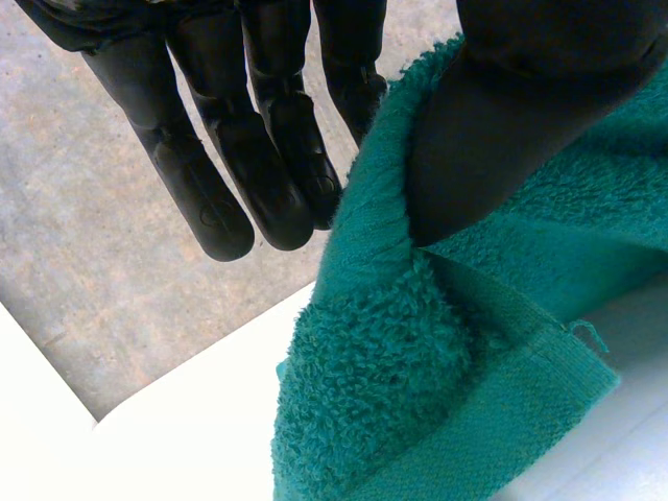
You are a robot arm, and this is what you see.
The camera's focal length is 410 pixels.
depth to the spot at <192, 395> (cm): 53.0
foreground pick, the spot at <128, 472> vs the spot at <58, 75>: spot at <128, 472>
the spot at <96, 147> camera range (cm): 59.1
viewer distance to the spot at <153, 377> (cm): 64.3
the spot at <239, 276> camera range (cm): 66.0
